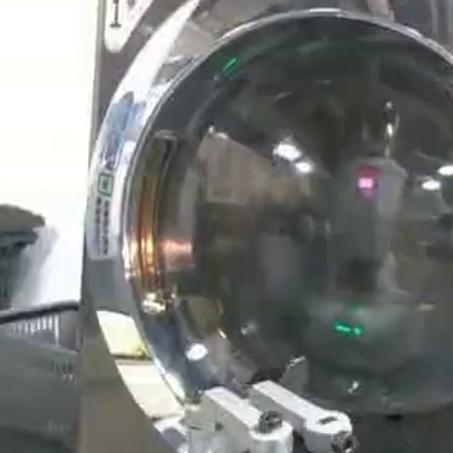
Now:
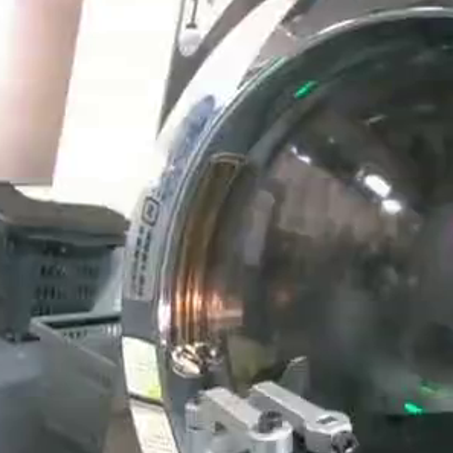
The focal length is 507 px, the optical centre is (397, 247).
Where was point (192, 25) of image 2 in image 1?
[116, 24]
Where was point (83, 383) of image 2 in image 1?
[26, 373]
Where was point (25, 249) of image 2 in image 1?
out of view
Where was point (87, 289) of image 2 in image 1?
out of view
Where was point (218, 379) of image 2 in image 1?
[182, 320]
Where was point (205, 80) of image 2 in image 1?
[140, 74]
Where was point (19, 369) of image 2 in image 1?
out of view
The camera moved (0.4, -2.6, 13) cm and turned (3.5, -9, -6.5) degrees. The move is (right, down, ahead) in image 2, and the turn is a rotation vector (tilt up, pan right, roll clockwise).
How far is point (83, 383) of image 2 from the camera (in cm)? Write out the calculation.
In image 1: (26, 373)
Lens distortion: too large to triangulate
Estimated depth ≈ 103.9 cm
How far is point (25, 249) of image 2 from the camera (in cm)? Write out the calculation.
In image 1: out of view, so can't triangulate
Estimated depth ≈ 150.5 cm
